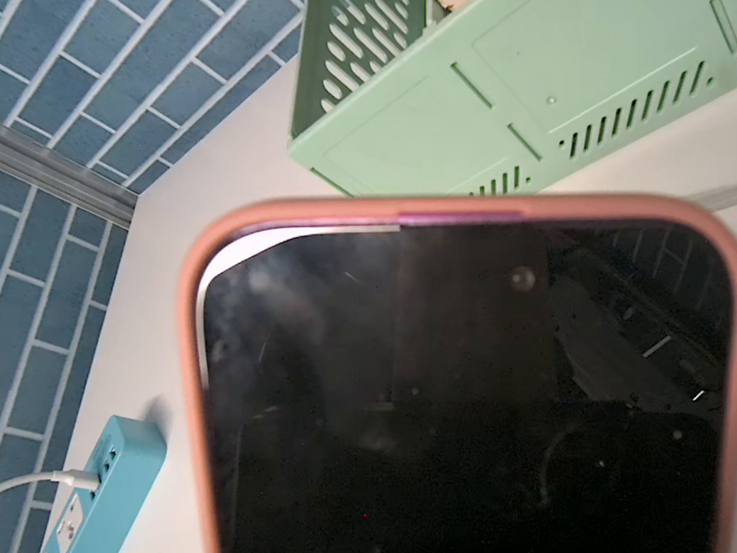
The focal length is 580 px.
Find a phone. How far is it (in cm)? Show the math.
Position in the image: (470, 373)
Endpoints: (202, 512), (733, 512)
Size in pixels = 733 - 202 = 531 px
Physical size ≈ 7.3 cm
Depth = focal length × physical size / size in pixels = 580 × 7.3 / 531 = 8.0 cm
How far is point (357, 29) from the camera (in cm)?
30.9
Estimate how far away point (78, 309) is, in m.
0.665
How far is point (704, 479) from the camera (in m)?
0.078
